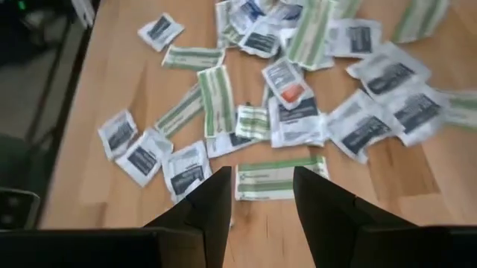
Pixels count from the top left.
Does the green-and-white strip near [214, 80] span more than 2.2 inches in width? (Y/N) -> N
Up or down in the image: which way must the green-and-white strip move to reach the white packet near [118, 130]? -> down
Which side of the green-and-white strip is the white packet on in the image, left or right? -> left
